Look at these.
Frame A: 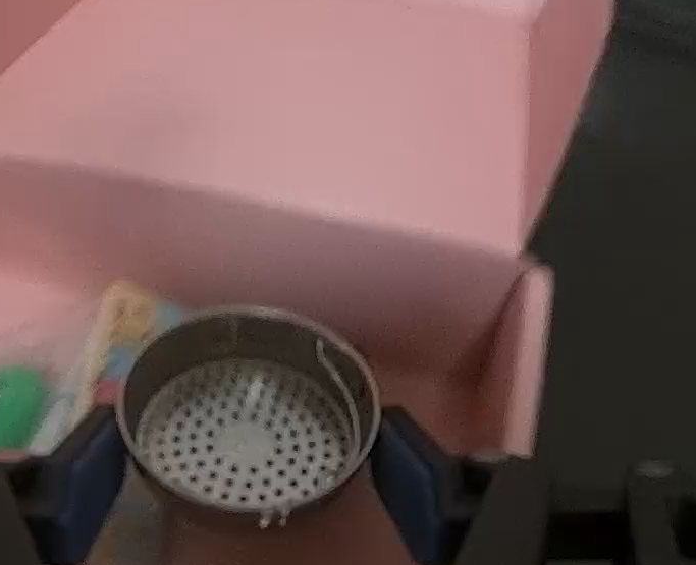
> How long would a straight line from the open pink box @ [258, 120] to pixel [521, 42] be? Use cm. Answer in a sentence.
Pixel [521, 42] lies at a distance from the open pink box @ [258, 120] of about 9.6 centimeters.
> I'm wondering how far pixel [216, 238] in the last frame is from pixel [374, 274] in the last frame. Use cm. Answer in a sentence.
The real-world distance between pixel [374, 274] in the last frame and pixel [216, 238] in the last frame is approximately 4.1 centimeters.
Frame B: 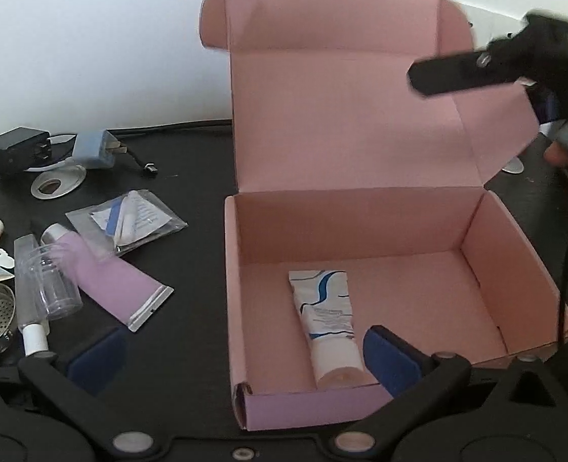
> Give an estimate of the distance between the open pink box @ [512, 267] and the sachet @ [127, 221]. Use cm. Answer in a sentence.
The 3D distance between the open pink box @ [512, 267] and the sachet @ [127, 221] comes to 26.5 centimeters.
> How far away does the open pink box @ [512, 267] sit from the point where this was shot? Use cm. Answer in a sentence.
From the lens, the open pink box @ [512, 267] is about 20.6 centimeters away.
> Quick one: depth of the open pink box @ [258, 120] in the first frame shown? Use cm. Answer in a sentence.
Relative to the camera, the open pink box @ [258, 120] in the first frame shown sits at a depth of 19.9 centimeters.
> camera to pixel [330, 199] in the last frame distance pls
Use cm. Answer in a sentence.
Measured from the camera, pixel [330, 199] in the last frame is 22.3 centimeters away.
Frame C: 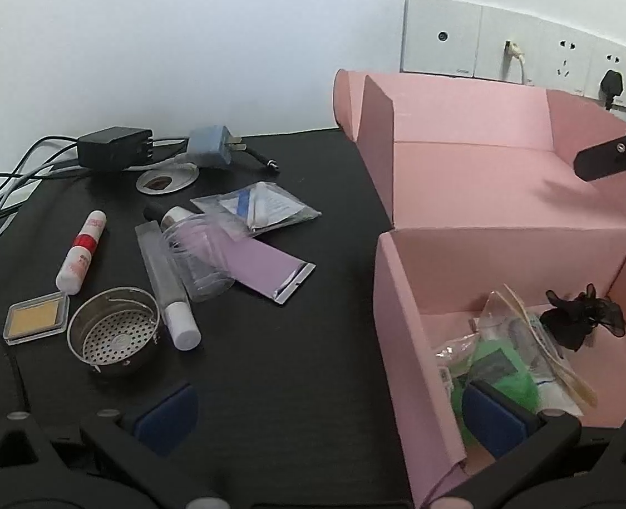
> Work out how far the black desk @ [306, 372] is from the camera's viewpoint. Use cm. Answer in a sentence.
The scene depth at the black desk @ [306, 372] is 19.9 centimeters.
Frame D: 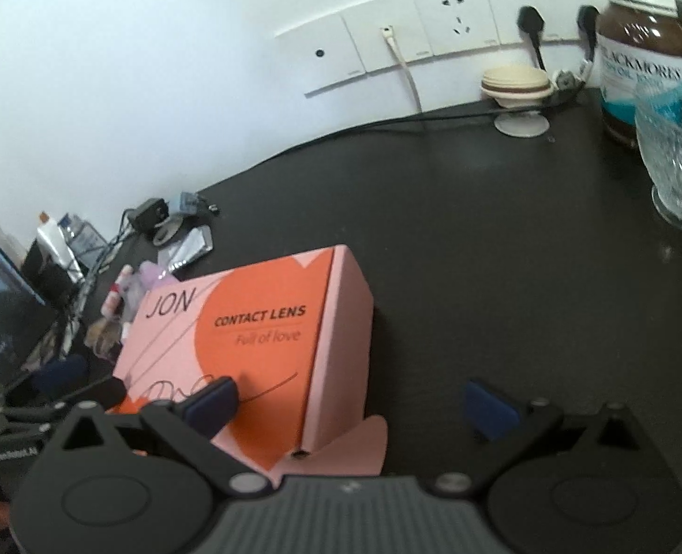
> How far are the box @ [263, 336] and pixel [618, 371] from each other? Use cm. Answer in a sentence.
The vector from the box @ [263, 336] to pixel [618, 371] has a length of 19.2 centimeters.
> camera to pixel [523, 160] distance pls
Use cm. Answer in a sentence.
The camera sees pixel [523, 160] at a depth of 26.7 centimeters.
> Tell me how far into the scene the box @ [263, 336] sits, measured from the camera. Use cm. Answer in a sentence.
The photo places the box @ [263, 336] at a depth of 16.8 centimeters.
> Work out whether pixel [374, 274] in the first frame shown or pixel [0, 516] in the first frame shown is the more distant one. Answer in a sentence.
Comparing pixel [374, 274] in the first frame shown with pixel [0, 516] in the first frame shown, the object at greater depth is pixel [374, 274] in the first frame shown.
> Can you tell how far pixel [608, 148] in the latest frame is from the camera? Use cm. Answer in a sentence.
From where the picture was taken, pixel [608, 148] in the latest frame is about 23.5 centimeters away.
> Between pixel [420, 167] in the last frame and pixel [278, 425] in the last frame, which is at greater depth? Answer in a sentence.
Seen from the camera, of pixel [420, 167] in the last frame and pixel [278, 425] in the last frame the further one is pixel [420, 167] in the last frame.
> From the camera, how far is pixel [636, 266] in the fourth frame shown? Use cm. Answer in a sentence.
The estimated depth of pixel [636, 266] in the fourth frame shown from the camera is 16.5 centimeters.
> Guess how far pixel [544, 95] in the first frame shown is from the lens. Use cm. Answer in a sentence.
Pixel [544, 95] in the first frame shown lies at roughly 19.6 centimeters from the camera.
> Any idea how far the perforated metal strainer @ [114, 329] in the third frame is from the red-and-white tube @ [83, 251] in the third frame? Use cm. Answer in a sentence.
The segment joining the perforated metal strainer @ [114, 329] in the third frame and the red-and-white tube @ [83, 251] in the third frame has a length of 7.4 centimeters.
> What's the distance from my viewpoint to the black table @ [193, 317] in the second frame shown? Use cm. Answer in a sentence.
From where the picture was taken, the black table @ [193, 317] in the second frame shown is about 21.8 centimeters away.
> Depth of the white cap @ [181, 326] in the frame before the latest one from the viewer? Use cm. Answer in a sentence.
From the lens, the white cap @ [181, 326] in the frame before the latest one is about 20.2 centimeters away.
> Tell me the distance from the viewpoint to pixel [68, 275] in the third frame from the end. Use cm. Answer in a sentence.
Seen from the camera, pixel [68, 275] in the third frame from the end lies at a depth of 21.6 centimeters.
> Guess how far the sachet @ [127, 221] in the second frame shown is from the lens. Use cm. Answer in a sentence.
The scene depth at the sachet @ [127, 221] in the second frame shown is 26.1 centimeters.
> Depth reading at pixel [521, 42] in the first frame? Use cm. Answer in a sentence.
The distance between the camera and pixel [521, 42] in the first frame comes out to 23.5 centimeters.
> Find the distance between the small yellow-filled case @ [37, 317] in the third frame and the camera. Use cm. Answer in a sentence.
From the lens, the small yellow-filled case @ [37, 317] in the third frame is about 21.7 centimeters away.
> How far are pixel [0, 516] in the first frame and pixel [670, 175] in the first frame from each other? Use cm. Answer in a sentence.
A string stretched from pixel [0, 516] in the first frame to pixel [670, 175] in the first frame would measure 27.0 centimeters.
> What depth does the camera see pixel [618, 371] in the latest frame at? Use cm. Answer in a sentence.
Along the camera's viewing axis, pixel [618, 371] in the latest frame is 13.7 centimeters out.
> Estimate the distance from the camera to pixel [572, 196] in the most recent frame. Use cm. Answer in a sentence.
The camera sees pixel [572, 196] in the most recent frame at a depth of 22.1 centimeters.
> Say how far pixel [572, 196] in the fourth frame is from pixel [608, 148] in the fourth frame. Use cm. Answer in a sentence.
A straight line from pixel [572, 196] in the fourth frame to pixel [608, 148] in the fourth frame would be 9.1 centimeters long.
